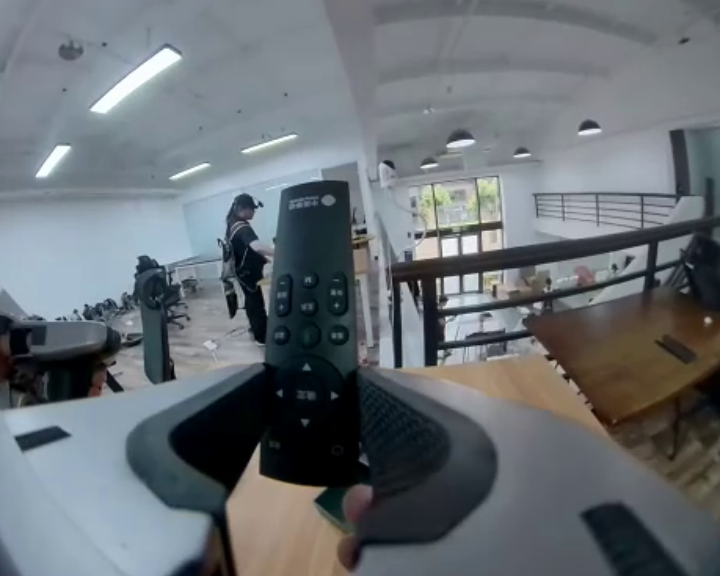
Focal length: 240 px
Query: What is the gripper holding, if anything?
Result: A remote control
Query: Length of the straight line joining the spot located at column 308, row 314 and the spot at pixel column 190, row 193?
Result: About 6.9 m
Query: What distance separates the spot at pixel column 226, row 65 from the spot at pixel column 344, row 118?
Result: About 2.8 m
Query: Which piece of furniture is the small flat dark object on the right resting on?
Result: The brown wooden table
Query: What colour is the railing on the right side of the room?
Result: The railing is black or very dark.
Query: What's the depth of the spot located at column 308, row 314 in this frame?
Result: About 0.1 m
Query: Given the spot at pixel column 156, row 358 and the spot at pixel column 190, row 193, return the one farther from the camera.
Result: The spot at pixel column 190, row 193
